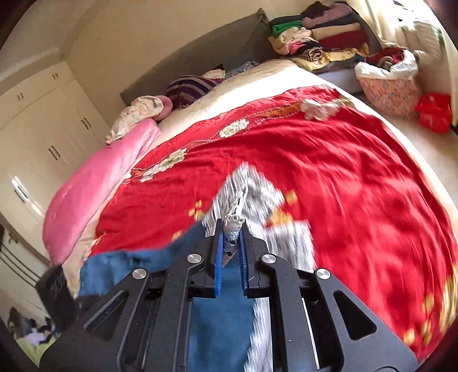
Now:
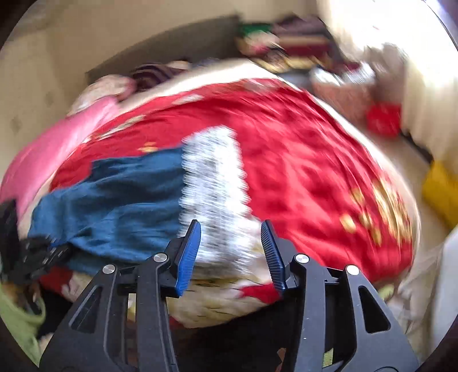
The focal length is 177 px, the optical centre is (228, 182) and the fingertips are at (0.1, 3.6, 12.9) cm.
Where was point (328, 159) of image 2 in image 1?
[414, 251]
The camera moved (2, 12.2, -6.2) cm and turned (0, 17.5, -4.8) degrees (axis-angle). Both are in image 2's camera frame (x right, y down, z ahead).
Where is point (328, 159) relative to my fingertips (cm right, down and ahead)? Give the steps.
In image 1: (414, 251)
Lens distortion: too large to triangulate
Depth ≈ 21.8 cm
Right of the camera ≈ 14.0 cm
Down from the camera ≈ -3.2 cm
From the fingertips = (right, down, depth) - fingertips = (14.0, -3.2, 21.8) - (0.1, 3.6, 12.9) = (13.9, -6.8, 8.9) cm
If I closed now, would that point be between the fingertips? no
